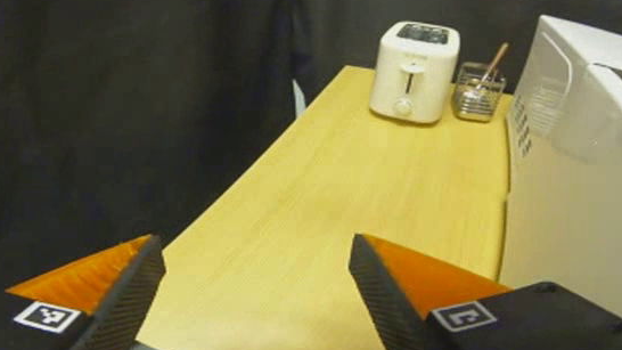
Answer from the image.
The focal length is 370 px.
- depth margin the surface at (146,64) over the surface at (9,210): 4.7 inches
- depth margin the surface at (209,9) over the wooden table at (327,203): 3.9 inches
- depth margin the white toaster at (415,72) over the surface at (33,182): 4.8 inches
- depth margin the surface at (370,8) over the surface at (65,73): 12.5 inches
